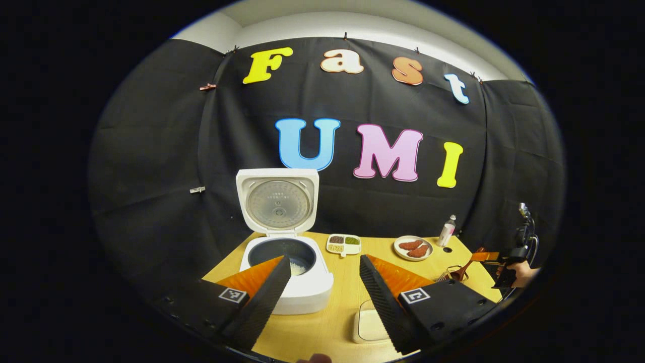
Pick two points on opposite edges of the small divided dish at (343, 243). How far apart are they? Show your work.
Actual size ≈ 15.9 cm
Edge pixels: (326, 244), (361, 247)
Size in pixels = √((361 - 326)² + (247 - 244)²) = 35 px
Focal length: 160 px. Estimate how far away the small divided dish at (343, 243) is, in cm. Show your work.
Distance = focal length · actual size / size in pixels = 160 · 15.9 / 35 = 72.7 cm
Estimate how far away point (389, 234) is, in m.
0.850
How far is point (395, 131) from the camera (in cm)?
70.3
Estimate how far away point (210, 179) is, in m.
0.809
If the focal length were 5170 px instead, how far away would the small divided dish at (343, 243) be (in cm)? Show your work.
Distance = focal length · actual size / size in pixels = 5170 · 15.9 / 35 = 2348.7 cm
